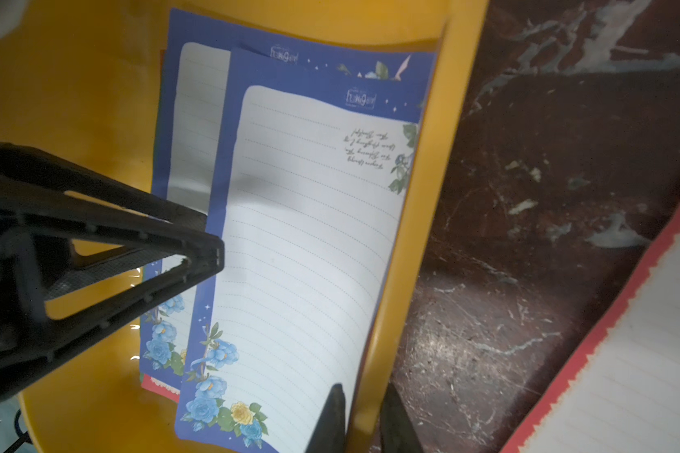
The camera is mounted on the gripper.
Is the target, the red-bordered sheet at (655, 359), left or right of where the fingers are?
Looks like right.
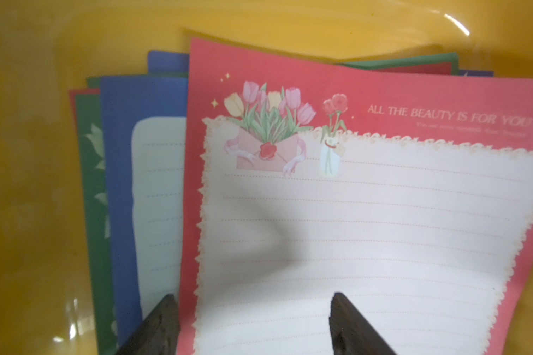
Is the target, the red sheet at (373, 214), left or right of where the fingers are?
Looks like right.
